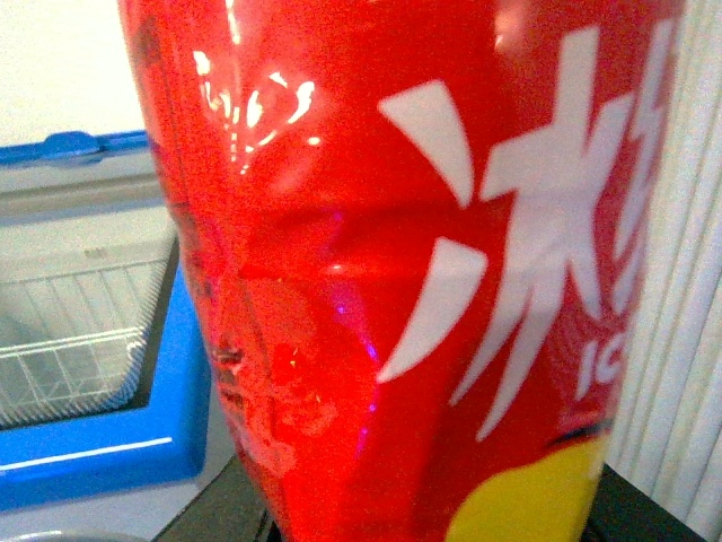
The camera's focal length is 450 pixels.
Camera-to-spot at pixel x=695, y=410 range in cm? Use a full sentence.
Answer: In this image, the depth of the spot at pixel x=695, y=410 is roughly 45.1 centimetres.
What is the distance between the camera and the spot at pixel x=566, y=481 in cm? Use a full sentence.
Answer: The depth of the spot at pixel x=566, y=481 is 6.2 centimetres.
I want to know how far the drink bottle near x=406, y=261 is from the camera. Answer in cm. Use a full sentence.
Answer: Seen from the camera, the drink bottle near x=406, y=261 lies at a depth of 5.3 centimetres.
